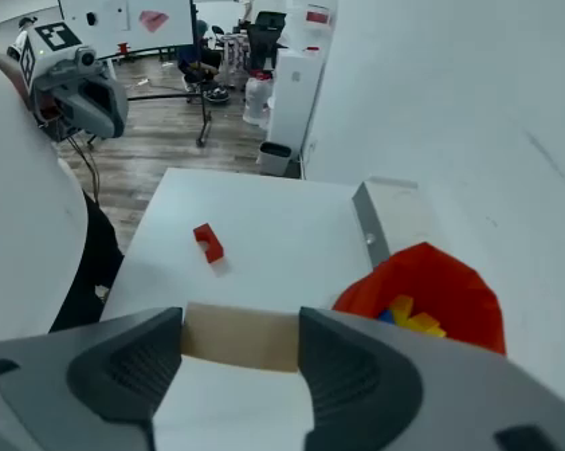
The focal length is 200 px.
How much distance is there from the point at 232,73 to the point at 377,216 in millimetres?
3167

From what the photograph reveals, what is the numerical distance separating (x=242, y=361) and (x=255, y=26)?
2.45 meters

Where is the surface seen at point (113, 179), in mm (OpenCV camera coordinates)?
(-1368, -370, 1265)

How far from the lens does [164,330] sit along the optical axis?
0.231 feet

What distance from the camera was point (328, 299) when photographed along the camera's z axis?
1.095ft

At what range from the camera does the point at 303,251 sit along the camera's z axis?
1.237ft

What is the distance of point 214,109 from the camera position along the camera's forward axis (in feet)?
6.79

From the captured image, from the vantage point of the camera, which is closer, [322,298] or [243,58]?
[322,298]

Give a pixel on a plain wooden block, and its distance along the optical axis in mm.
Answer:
[240, 337], 90 mm

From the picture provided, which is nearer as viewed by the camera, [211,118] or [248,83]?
[248,83]

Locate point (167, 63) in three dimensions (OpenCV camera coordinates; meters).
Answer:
(-2.272, -3.424, 3.027)

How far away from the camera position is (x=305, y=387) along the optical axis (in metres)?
0.25

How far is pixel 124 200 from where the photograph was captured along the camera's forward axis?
1.18 meters

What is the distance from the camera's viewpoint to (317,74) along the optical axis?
1.12 meters

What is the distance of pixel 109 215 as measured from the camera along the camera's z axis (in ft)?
3.58

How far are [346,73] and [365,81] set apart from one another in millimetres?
225

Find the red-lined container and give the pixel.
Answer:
[428, 297]

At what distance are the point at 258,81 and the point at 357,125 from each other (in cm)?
141.5

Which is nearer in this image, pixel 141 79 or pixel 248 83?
pixel 248 83
